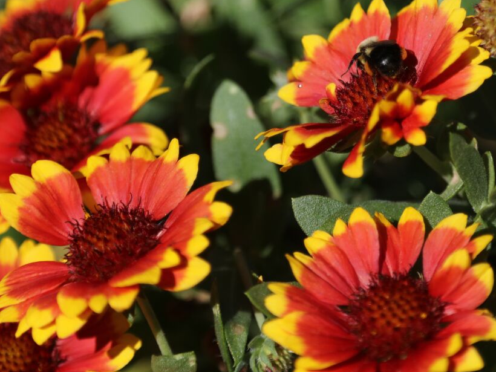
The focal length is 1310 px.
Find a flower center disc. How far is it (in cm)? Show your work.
Position in the image: (110, 241)
Edges: (69, 265), (151, 218)
Size in the image = √((151 - 69)² + (265 - 218)²) = 95 px
Actual size ≈ 2.1 cm
Depth = focal length × actual size / size in the image = 1310 × 2.1 / 95 = 29.0 cm
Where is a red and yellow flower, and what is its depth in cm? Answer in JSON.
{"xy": [106, 236], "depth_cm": 28.5}
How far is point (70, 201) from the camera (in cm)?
29.6
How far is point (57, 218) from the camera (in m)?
0.29
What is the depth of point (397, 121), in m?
0.28
